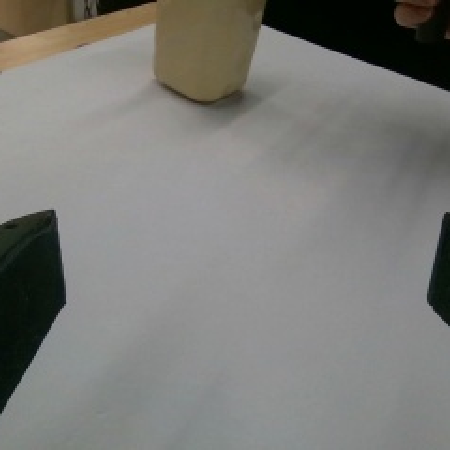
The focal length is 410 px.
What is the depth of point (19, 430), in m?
0.177
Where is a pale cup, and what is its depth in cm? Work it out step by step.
Position in the image: (205, 47)
Edges: (154, 51), (254, 51)
Span in the image = 254 - 154 = 100 px
True span: about 9.9 cm
Depth = focal length * true span / span in the image = 410 * 9.9 / 100 = 40.6 cm
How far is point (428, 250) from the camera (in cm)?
30.7
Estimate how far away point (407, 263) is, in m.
0.294
